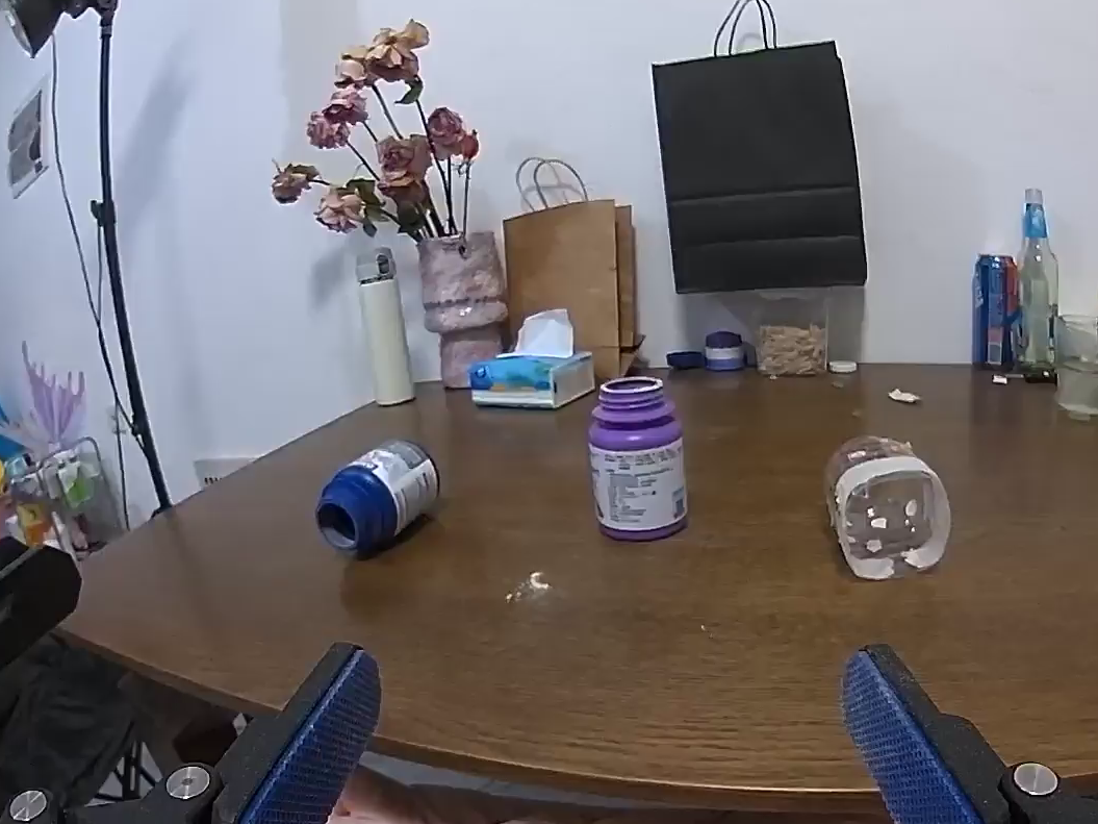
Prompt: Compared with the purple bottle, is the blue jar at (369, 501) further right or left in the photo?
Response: Left.

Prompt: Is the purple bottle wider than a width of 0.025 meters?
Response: Yes.

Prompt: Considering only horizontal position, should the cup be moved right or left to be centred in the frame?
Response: Left.

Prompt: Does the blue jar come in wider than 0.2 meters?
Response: No.

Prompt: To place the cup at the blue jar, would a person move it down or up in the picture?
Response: Down.

